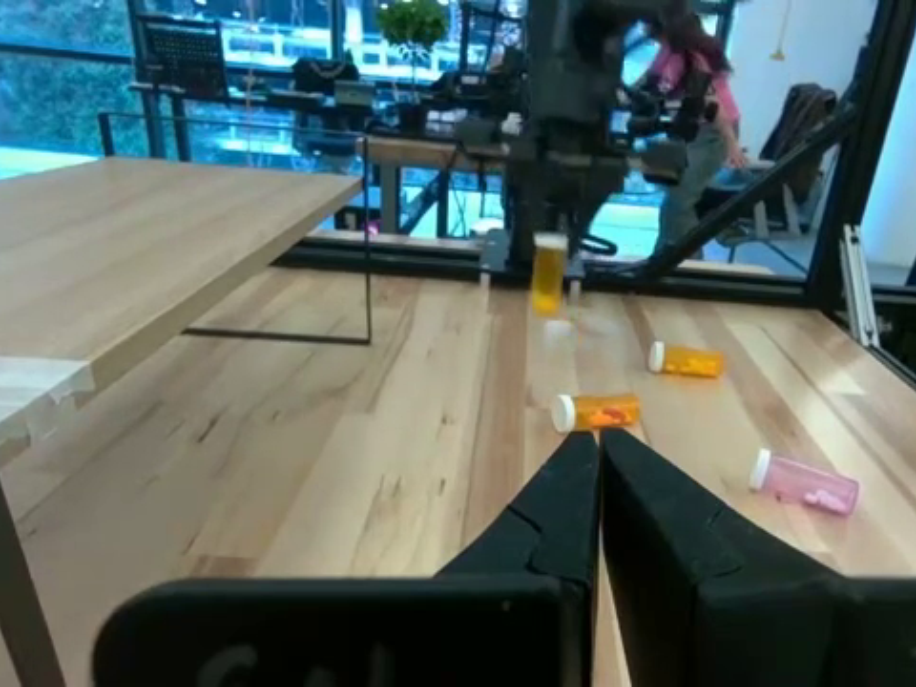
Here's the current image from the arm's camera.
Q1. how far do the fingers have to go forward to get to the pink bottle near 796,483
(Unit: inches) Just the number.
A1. 9.9

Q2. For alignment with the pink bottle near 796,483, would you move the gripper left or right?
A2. right

